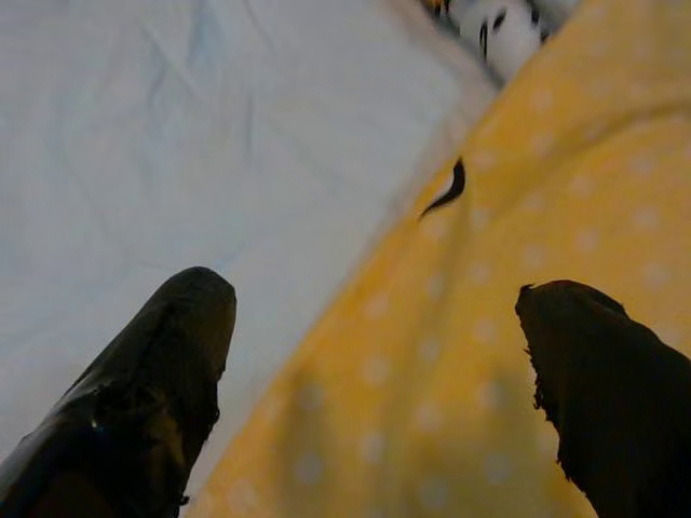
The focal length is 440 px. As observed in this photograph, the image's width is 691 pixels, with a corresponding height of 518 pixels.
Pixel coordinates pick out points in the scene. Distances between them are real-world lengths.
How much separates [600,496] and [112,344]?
0.275ft

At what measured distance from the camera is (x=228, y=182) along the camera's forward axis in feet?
0.81

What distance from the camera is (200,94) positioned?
28.1 cm

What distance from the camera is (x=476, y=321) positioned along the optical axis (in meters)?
0.18

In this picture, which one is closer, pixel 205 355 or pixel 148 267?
pixel 205 355

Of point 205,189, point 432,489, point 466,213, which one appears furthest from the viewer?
point 205,189

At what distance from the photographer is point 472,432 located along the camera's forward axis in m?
0.17

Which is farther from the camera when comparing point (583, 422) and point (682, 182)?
point (682, 182)

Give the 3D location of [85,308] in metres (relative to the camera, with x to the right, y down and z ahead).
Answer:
(-0.124, 0.024, 0.209)

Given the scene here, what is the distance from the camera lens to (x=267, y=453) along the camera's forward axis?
16.8 centimetres

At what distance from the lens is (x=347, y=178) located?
251mm

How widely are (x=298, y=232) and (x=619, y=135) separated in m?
0.17

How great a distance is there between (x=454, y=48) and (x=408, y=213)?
6.38 inches

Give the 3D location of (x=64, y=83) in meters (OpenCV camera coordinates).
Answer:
(-0.180, -0.112, 0.280)

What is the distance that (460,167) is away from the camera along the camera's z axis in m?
0.21

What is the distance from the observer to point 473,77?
28.6cm

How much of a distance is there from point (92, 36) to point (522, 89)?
287mm

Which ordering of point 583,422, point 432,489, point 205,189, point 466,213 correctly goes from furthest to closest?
point 205,189, point 466,213, point 432,489, point 583,422

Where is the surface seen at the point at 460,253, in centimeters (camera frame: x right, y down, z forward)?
(5.1, -0.2, 19.2)

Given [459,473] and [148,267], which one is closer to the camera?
[459,473]

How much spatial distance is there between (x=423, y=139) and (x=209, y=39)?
0.563 ft

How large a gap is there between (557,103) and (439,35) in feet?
0.42

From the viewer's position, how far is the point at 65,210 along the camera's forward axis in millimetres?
234
